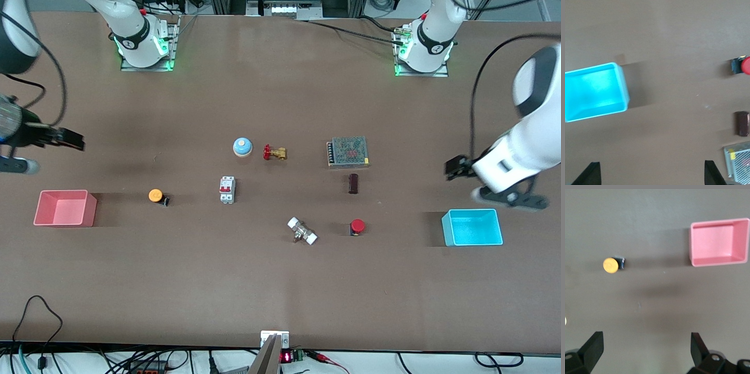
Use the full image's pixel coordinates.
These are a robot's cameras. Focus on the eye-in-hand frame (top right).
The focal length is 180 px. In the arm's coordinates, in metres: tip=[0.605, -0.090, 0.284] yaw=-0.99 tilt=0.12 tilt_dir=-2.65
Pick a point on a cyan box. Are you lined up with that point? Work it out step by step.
Cyan box: at (590, 92)
Where the gripper would land: (661, 99)
Offset right in the image ≈ -0.181 m
Offset up in the image ≈ 0.021 m
Image right, in the arm's axes = (cos(yaw), sin(yaw)) = (cos(-0.99), sin(-0.99)) = (0.549, -0.836)
Image up, in the arm's axes = (-sin(yaw), cos(yaw)) = (0.836, 0.549)
Move = offset right · image right + offset up · image up = -0.181 · (0.549, -0.836) + 0.021 · (0.836, 0.549) = (-0.082, 0.163) m
New position = tip + move = (0.605, -0.090) + (-0.082, 0.163) = (0.523, 0.073) m
Distance to move = √((-0.082)² + 0.163²) = 0.182 m
Lined up (within 0.02 m)? 0.182 ≥ 0.02, so no
